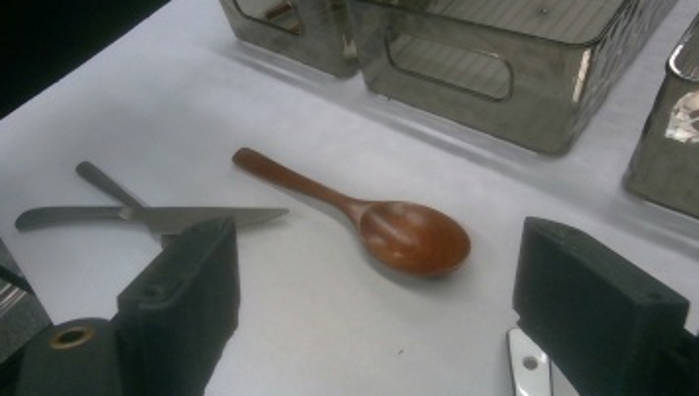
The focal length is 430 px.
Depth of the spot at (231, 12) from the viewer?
around 38.1 cm
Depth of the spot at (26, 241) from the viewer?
around 31.4 cm
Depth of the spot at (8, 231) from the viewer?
around 32.5 cm
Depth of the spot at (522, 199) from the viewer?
around 24.1 cm
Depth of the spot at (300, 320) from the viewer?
around 22.8 cm
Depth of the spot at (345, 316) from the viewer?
around 22.4 cm
